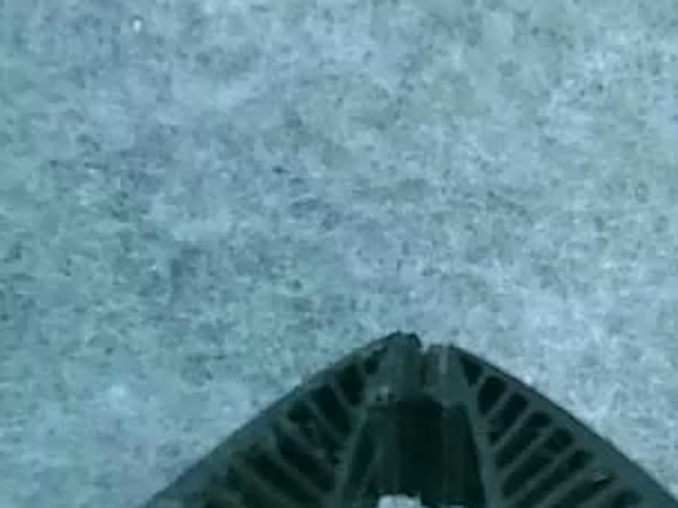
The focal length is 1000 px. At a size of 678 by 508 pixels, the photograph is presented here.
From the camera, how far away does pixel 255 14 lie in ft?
0.55

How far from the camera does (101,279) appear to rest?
169 millimetres

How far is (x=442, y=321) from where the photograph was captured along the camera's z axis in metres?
0.17

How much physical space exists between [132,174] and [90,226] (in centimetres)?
1.0

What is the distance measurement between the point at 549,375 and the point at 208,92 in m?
0.07

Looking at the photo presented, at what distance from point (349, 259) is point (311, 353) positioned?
16 mm

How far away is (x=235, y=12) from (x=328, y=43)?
16mm

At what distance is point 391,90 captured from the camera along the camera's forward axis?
0.17 metres

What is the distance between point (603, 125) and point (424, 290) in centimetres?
4.1

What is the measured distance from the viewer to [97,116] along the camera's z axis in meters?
0.17

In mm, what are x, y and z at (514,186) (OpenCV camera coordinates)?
(29, -11, 165)

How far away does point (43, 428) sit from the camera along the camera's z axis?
0.17 metres

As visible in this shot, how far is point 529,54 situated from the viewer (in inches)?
6.52

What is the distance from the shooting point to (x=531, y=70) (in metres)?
0.17

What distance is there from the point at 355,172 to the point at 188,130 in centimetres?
2.8

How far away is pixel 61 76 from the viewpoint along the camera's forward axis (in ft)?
0.56

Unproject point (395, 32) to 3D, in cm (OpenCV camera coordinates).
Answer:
(0.9, -3.7, 16.7)

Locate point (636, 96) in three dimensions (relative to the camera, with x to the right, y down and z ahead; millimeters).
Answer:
(50, -27, 164)
